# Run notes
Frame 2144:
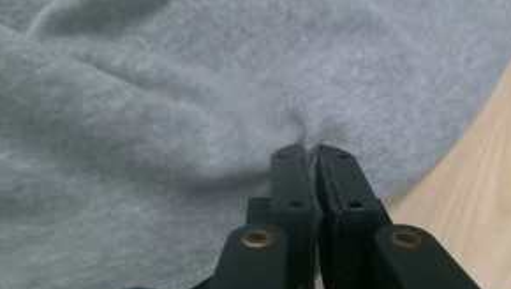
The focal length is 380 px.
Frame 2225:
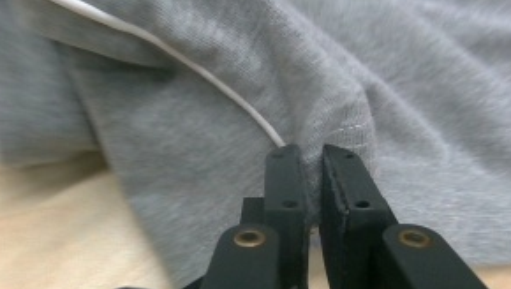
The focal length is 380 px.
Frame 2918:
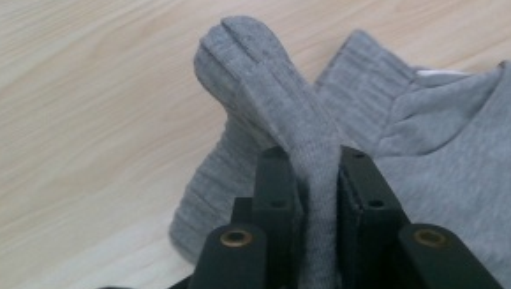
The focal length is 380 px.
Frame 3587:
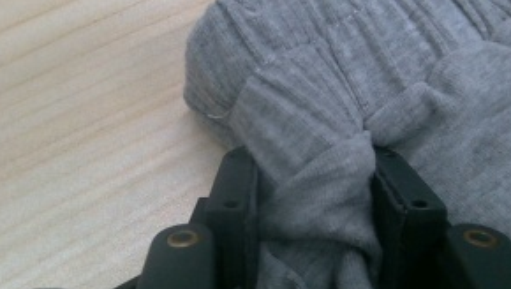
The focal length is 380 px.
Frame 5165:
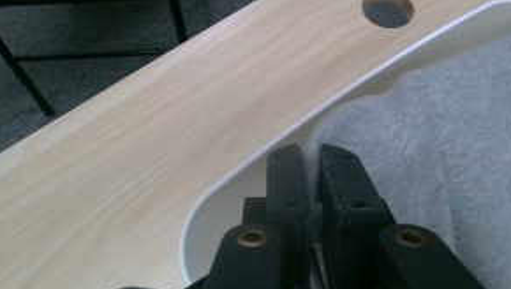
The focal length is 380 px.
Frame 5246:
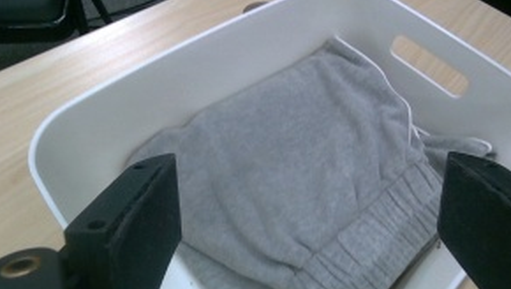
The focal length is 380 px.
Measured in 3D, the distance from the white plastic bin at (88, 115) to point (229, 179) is 95 millimeters.
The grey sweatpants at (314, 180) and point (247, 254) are 69 millimeters apart.
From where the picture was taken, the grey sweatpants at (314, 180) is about 263 millimeters away.
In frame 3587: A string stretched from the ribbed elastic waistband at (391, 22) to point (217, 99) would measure 51 millimeters.
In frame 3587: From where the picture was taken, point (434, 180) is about 90 millimeters away.
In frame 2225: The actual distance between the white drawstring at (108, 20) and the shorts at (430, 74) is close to 130 millimeters.
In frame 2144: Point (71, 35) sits 118 millimeters from the camera.
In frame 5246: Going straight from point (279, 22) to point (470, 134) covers 175 millimeters.
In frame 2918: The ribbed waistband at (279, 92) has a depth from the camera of 114 millimeters.
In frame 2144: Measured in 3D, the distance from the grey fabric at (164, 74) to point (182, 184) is 37 millimeters.
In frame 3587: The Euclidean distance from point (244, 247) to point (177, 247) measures 12 millimeters.
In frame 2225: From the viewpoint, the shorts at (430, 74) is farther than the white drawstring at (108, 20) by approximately 60 millimeters.
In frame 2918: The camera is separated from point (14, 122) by 226 millimeters.
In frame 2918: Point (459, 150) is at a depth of 200 millimeters.
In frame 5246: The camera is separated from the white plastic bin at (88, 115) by 223 millimeters.
